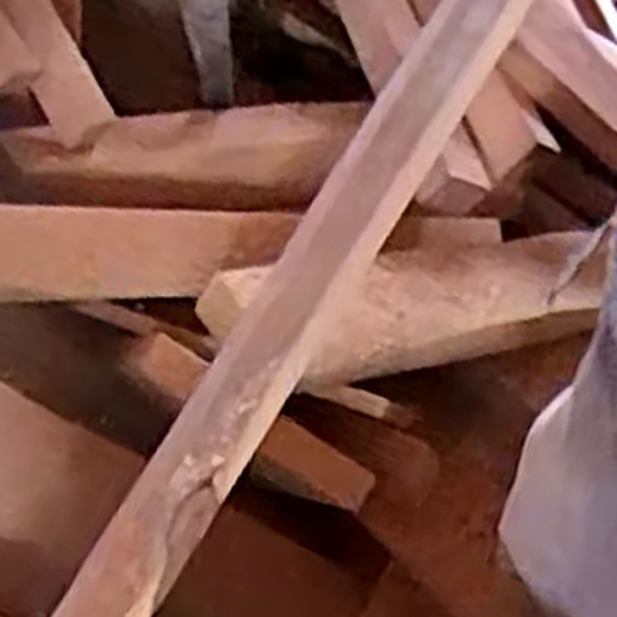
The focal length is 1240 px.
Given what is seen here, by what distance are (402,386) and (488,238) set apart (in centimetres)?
18.7

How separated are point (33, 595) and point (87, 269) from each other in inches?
10.19

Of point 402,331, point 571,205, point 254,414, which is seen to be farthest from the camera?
point 571,205

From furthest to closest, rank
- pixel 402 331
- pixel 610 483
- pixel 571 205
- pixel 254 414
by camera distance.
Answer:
pixel 571 205 > pixel 402 331 > pixel 610 483 > pixel 254 414

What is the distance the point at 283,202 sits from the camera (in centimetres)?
103.5

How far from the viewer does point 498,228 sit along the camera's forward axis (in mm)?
1219

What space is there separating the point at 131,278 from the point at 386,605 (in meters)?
0.476

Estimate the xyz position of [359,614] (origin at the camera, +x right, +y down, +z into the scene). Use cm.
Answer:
(5.2, 31.4, 126.5)

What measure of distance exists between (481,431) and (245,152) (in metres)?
0.336

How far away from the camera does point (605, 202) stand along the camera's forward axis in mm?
1267

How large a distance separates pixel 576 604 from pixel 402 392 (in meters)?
0.423

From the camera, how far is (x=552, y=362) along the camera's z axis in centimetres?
115.9

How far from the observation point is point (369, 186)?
0.558m

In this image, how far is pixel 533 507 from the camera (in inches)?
29.18

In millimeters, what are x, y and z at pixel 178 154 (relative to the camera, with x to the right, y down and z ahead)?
(-106, -126, 1014)

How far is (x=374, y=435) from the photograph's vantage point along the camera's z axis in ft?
3.639

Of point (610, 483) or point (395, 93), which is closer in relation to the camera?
point (395, 93)

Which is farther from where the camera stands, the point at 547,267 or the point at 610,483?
the point at 547,267

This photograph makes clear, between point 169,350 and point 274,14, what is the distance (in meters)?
0.496

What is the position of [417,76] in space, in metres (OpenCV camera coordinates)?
(0.050, -0.106, 0.573)

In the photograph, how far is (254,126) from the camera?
1.044 metres

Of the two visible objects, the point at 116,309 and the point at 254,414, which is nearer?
the point at 254,414

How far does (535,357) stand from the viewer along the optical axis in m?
1.156
